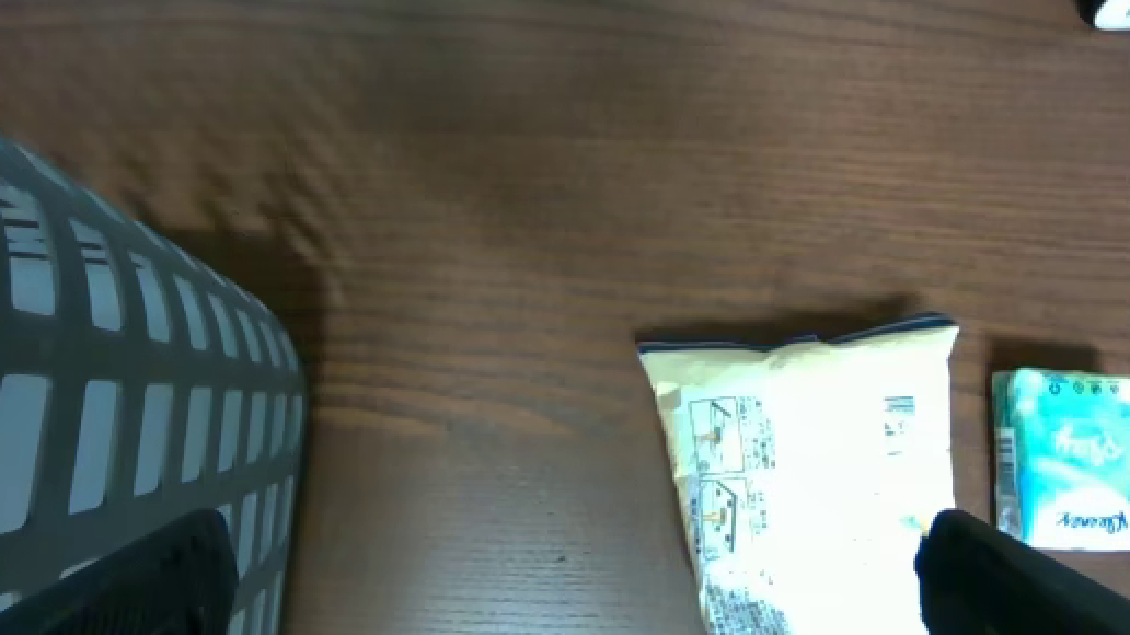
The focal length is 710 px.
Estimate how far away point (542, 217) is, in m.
0.337
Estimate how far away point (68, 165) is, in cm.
33.9
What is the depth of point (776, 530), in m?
0.279
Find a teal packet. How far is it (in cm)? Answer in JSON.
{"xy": [1069, 489], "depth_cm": 29.1}
